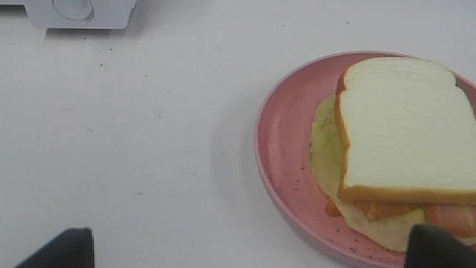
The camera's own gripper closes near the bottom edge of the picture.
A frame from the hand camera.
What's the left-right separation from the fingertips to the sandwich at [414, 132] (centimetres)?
That's 12.7 cm to the right.
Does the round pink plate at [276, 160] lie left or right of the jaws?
Looks like right.
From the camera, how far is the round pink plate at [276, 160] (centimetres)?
It's 42.5 cm away.
